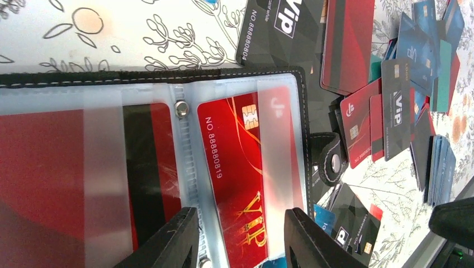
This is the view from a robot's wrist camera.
If the robot turns its camera a little to the left, does the black VIP card at (x=396, y=67) move toward the middle of the view?
no
Scanning the camera image from right to left, does the black VIP card at (x=396, y=67) show up earlier than the gripper?
yes
Would the red VIP card at (x=356, y=103) appear on the left or right if this photo were shown unmirrored?
right
In OpenGL-style texture coordinates with v = 0 at the bottom of the image, which has the greater v, the large blue VIP card at (x=415, y=44) or the red VIP card at (x=356, y=103)?
the large blue VIP card
